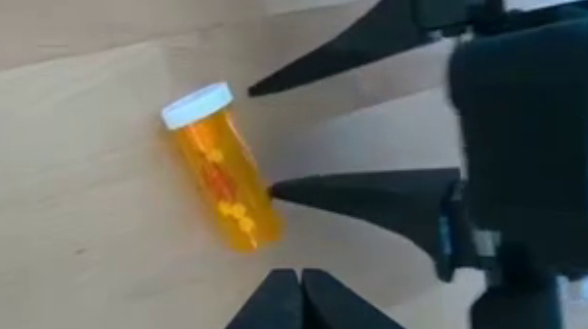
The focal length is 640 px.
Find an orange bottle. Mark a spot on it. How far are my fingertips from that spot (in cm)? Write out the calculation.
Where the fingertips would meet: pixel (290, 301), depth ~ 11.0 cm
Orange bottle: pixel (228, 190), depth ~ 24.7 cm
Forward = object depth - fingertip depth = 24.7 - 11.0 = 13.7 cm
Right of the fingertips ~ -1.1 cm
Down from the fingertips ~ -1.9 cm
Total distance = sqrt(forward**2 + right**2 + down**2) = sqrt(13.7**2 + (-1.1)**2 + (-1.9)**2) = 13.9 cm
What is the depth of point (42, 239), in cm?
22.1
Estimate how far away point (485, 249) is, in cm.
21.4
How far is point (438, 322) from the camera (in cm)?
32.3
